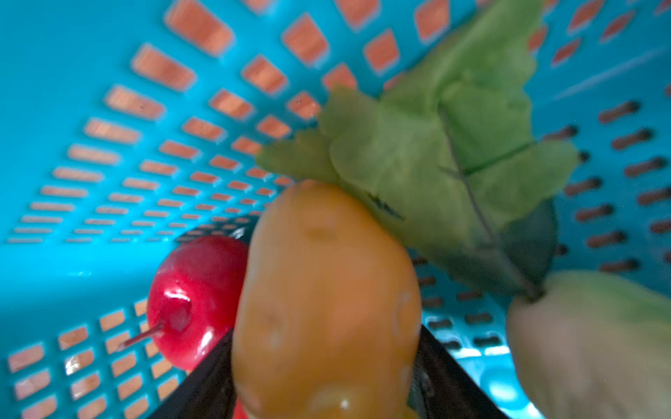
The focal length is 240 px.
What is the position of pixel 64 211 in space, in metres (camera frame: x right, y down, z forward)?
(-0.094, 0.003, 0.084)

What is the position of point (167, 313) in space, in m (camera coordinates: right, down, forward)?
(-0.074, 0.048, 0.109)

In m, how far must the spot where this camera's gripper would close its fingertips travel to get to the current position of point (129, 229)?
0.101

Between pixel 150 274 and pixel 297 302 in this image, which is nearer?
pixel 297 302

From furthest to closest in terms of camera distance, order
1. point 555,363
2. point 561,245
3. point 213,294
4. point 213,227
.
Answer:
point 213,227 > point 213,294 > point 561,245 > point 555,363

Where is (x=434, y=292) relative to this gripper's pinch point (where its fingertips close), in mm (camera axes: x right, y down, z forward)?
(48, -14, 8)

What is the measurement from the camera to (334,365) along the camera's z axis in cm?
6.1

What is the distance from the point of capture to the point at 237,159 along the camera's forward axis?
8.3 centimetres

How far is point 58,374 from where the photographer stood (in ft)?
0.344

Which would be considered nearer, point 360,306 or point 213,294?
point 360,306

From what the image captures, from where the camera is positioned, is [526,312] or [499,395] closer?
[526,312]

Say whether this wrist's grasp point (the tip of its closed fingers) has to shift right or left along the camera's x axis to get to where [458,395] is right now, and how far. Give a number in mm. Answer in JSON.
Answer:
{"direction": "right", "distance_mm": 36}

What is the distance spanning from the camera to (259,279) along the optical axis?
7.1 cm

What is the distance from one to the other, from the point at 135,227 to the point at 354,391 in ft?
0.369

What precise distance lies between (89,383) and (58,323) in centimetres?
3.0

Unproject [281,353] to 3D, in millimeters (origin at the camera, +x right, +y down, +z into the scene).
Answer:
(-12, 37, 62)

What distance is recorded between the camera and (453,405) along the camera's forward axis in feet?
0.213

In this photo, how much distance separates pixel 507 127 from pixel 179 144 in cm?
9.2

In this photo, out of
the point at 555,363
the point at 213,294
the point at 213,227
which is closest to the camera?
the point at 555,363

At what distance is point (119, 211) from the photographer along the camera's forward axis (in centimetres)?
9.3

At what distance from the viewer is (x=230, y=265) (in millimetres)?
111

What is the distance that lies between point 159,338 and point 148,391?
4.0 cm

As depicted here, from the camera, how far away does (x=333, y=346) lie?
6.2cm

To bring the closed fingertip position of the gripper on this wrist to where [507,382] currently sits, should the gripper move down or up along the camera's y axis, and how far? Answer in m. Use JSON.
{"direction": "down", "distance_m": 0.018}

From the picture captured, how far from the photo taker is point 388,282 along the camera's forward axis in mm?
68

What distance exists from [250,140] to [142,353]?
0.132 meters

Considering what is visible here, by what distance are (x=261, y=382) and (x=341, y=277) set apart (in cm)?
3.3
